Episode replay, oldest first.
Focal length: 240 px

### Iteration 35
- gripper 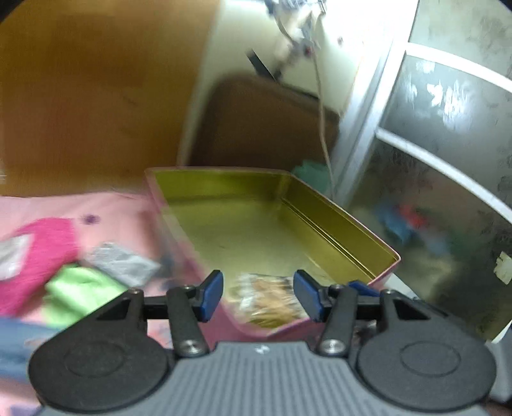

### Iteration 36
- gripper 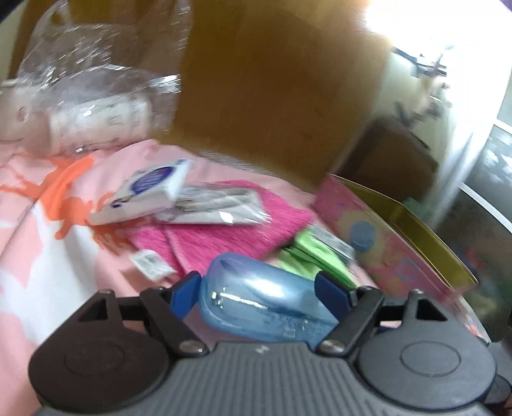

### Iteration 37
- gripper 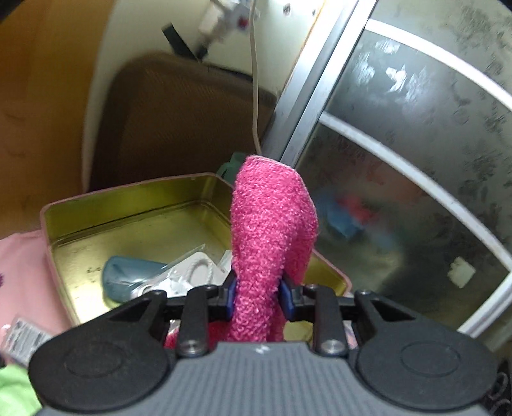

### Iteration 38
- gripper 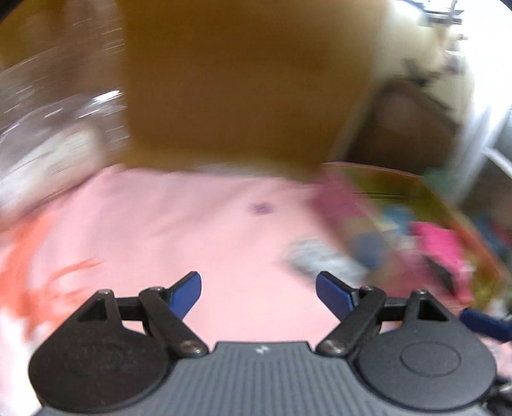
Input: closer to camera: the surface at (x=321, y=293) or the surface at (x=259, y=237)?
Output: surface at (x=321, y=293)
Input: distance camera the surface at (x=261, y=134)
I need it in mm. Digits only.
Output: 360
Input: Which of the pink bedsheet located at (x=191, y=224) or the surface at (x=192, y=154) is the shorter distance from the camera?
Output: pink bedsheet located at (x=191, y=224)
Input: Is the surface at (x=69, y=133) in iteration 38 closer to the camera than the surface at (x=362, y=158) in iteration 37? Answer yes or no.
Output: Yes.
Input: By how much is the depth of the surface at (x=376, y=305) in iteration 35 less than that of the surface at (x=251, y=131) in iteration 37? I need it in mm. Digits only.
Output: 378
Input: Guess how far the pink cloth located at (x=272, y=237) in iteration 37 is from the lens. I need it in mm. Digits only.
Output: 123
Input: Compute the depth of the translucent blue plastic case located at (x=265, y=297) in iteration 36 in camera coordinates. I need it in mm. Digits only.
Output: 129
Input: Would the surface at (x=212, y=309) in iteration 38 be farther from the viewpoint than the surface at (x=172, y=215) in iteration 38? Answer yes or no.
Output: No.
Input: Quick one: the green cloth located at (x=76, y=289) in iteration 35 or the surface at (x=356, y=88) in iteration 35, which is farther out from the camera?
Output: surface at (x=356, y=88) in iteration 35
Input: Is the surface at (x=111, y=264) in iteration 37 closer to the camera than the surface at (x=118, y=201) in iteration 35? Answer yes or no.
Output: Yes.
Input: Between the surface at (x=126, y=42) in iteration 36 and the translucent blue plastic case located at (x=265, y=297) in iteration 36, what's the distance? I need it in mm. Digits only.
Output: 402
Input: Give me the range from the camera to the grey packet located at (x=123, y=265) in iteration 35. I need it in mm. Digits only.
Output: 251
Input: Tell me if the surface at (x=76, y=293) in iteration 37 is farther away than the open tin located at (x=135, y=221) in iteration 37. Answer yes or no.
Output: No.
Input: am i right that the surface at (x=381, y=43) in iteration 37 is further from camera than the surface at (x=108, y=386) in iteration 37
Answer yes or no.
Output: Yes.
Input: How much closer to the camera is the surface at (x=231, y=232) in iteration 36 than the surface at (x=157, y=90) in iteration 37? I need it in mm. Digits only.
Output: 56
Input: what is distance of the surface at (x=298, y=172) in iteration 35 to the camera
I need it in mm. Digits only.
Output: 574
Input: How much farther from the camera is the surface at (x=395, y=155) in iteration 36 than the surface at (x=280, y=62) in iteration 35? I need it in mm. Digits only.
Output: 114
